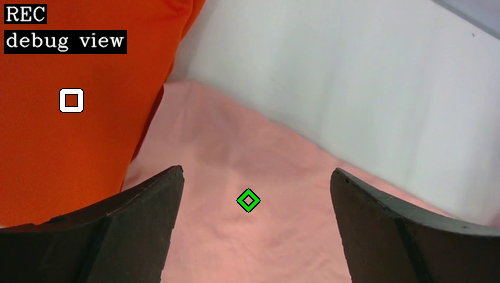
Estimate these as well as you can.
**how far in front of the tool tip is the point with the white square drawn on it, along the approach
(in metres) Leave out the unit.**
0.029

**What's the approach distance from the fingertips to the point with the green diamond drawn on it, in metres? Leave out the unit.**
0.021

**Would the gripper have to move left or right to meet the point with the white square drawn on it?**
left

